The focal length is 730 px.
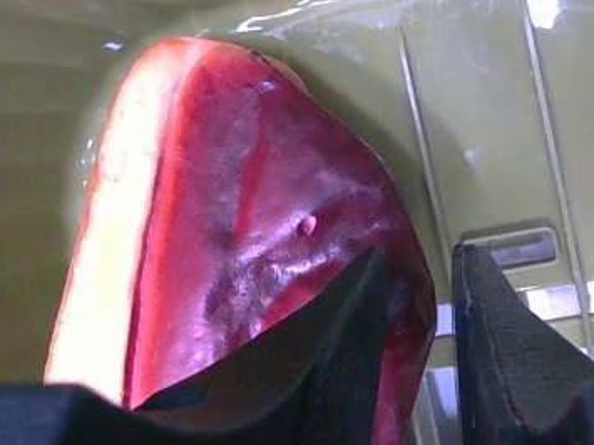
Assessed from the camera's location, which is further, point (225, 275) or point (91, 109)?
point (91, 109)

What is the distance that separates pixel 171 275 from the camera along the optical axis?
0.496 feet

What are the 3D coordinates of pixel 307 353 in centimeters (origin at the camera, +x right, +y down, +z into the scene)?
(0.2, 1.6, 9.0)

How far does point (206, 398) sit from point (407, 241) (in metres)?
0.103

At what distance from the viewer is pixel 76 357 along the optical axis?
15.8cm

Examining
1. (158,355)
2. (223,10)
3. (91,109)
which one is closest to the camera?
(158,355)

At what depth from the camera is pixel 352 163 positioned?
0.170 meters

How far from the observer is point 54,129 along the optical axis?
0.688 feet

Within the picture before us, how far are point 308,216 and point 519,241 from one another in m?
0.059

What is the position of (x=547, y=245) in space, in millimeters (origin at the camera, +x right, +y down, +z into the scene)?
(64, 6, 179)

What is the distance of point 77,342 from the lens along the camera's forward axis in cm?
15.9

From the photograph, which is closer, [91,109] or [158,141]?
[158,141]

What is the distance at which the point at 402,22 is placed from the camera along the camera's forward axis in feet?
0.591

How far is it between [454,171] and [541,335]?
0.098 metres

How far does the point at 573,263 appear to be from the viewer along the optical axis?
0.177 meters

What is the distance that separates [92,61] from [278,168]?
0.227ft

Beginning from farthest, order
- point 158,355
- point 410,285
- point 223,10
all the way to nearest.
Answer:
point 223,10, point 410,285, point 158,355

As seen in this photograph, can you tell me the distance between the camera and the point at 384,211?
16.8 cm

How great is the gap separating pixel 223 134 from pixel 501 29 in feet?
0.236

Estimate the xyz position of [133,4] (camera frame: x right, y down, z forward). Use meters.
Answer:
(-0.038, -0.052, 0.179)

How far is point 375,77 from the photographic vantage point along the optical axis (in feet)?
0.611

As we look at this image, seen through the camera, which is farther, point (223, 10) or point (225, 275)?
point (223, 10)
